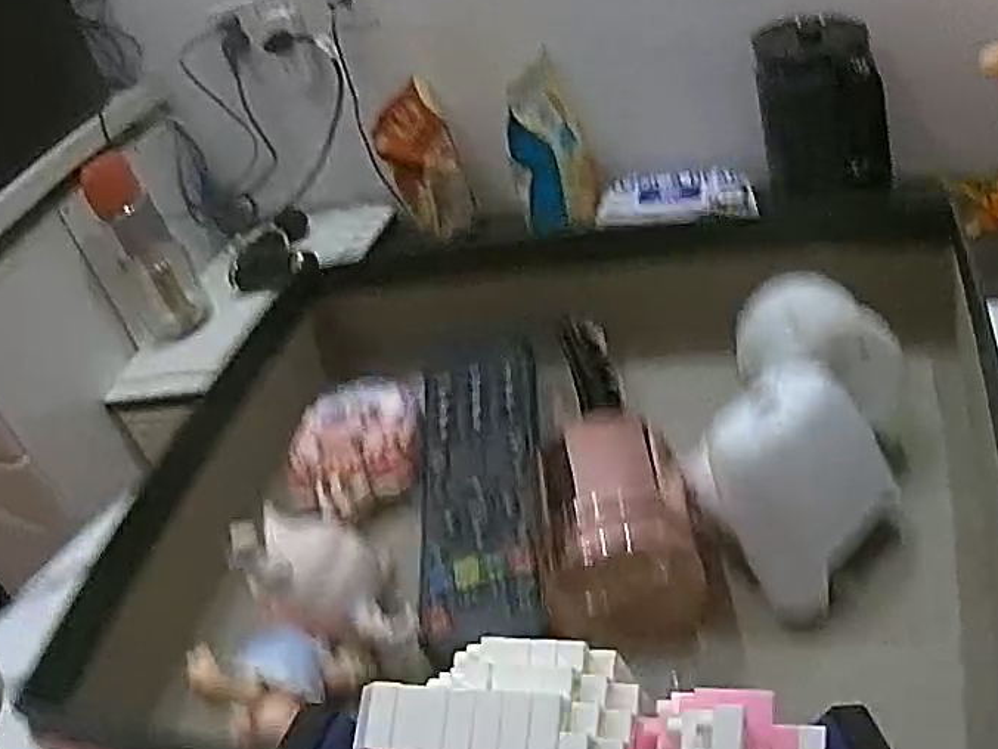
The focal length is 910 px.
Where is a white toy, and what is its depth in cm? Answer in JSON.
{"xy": [787, 466], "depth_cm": 23.7}
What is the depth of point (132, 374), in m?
1.085
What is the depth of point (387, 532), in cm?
32.4
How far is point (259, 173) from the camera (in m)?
1.213
